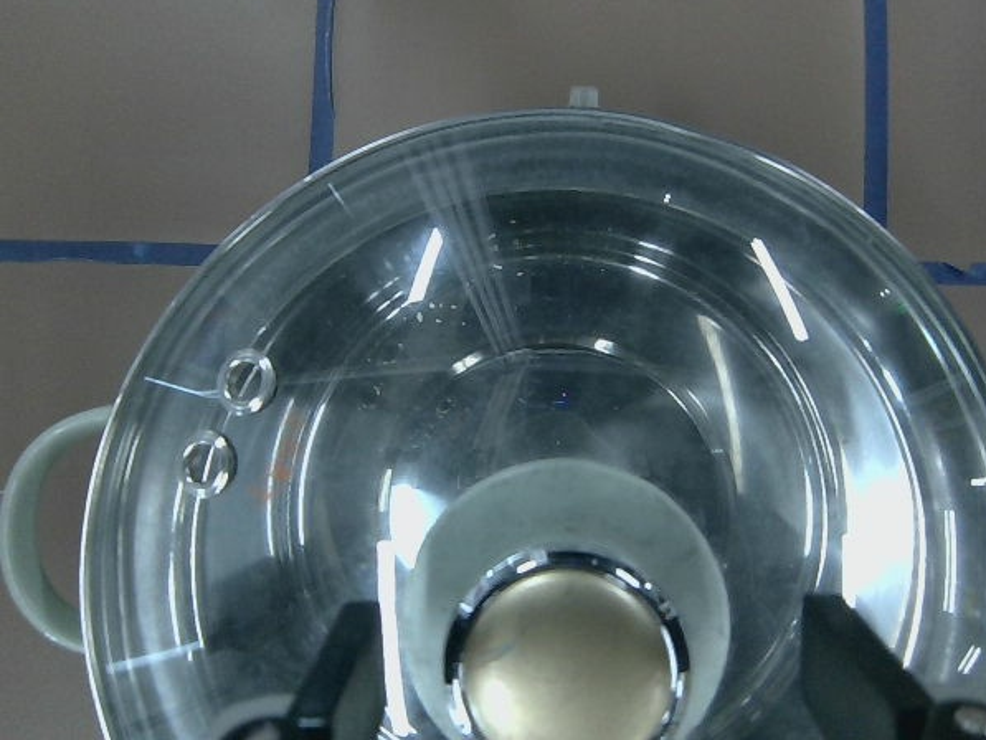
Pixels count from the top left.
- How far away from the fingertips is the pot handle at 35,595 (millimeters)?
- Roughly 156 millimeters.
